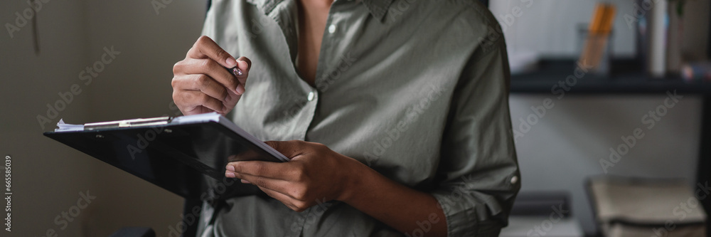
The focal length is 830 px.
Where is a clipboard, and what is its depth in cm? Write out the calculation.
Pixel: (169, 149)
Endpoints: (45, 134), (286, 159)
Size in pixels = sqrt((286 - 45)**2 + (159 - 134)**2) = 242 px
True size ~ 25.5 cm
Depth = focal length * true size / size in pixels = 830 * 25.5 / 242 = 87.5 cm
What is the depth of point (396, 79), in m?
1.085
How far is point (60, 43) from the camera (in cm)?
111.1
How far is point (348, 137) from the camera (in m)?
1.082
